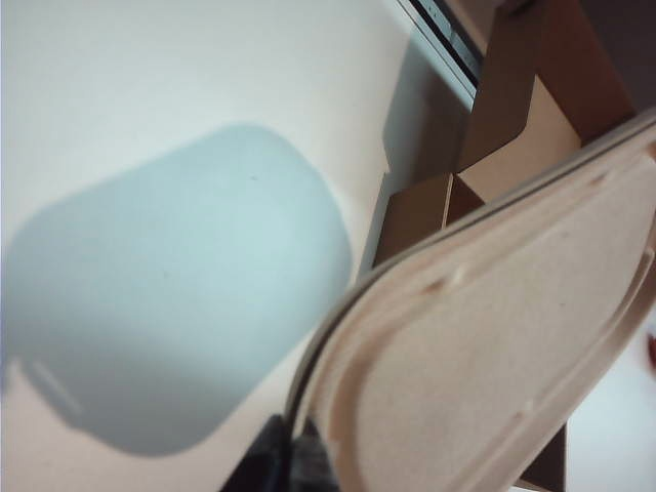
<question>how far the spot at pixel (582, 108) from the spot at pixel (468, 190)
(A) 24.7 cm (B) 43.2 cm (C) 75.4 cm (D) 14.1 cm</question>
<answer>A</answer>
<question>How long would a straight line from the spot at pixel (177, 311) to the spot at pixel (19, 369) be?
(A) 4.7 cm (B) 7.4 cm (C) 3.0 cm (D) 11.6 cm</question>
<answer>B</answer>
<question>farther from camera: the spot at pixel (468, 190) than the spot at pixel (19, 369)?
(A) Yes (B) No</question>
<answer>A</answer>
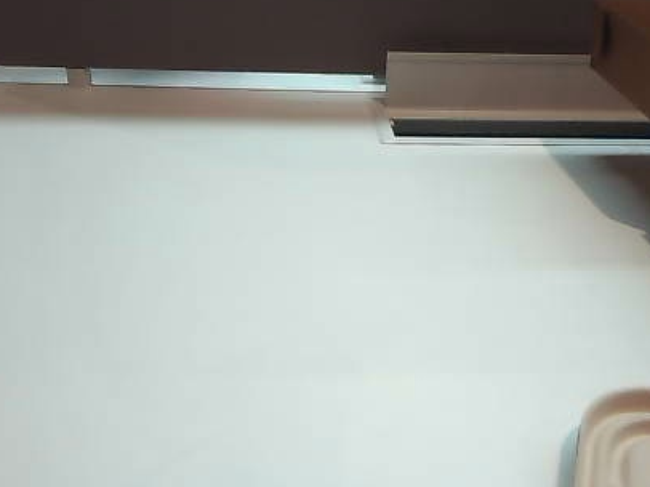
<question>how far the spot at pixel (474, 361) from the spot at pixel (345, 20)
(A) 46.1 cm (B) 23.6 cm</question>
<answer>A</answer>
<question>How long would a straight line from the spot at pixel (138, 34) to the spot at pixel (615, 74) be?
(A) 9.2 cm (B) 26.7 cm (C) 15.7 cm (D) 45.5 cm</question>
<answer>D</answer>
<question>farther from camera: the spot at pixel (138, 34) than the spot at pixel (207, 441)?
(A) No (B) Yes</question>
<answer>B</answer>
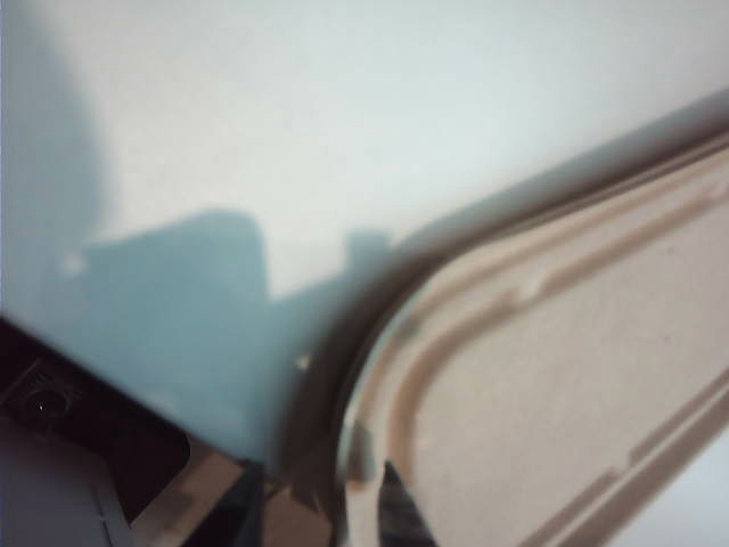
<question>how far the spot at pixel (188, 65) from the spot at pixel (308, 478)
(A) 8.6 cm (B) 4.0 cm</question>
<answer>A</answer>
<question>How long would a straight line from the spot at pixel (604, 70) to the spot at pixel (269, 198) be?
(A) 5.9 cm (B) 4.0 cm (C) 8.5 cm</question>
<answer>C</answer>
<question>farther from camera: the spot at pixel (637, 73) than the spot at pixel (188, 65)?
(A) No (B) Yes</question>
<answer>B</answer>
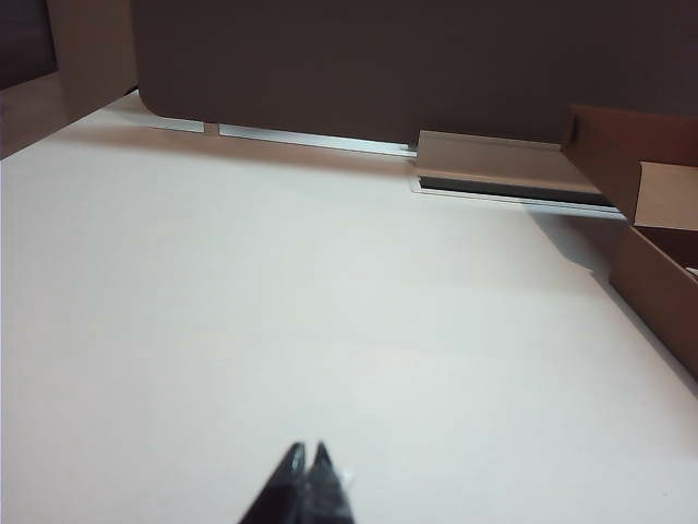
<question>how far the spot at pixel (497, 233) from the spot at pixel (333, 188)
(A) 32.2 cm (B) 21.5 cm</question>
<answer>B</answer>
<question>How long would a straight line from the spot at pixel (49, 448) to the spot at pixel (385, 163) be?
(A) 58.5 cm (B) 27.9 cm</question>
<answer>A</answer>
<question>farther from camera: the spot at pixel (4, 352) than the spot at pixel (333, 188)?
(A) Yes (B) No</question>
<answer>B</answer>
